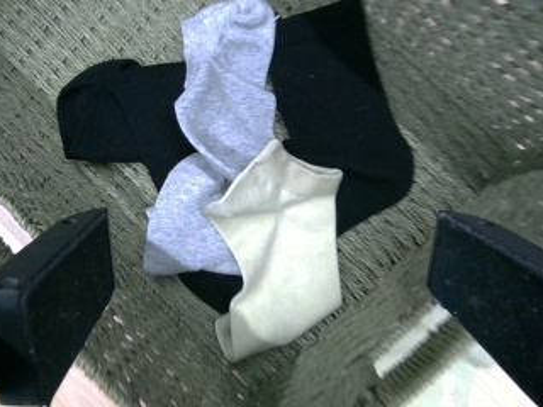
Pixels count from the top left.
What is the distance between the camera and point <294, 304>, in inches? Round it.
approx. 10 in

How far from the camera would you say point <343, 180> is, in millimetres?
approx. 259 mm

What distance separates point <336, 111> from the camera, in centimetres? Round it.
approx. 26 cm

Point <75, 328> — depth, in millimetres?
approx. 74 mm

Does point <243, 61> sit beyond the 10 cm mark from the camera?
yep

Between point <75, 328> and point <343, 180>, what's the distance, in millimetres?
approx. 210 mm

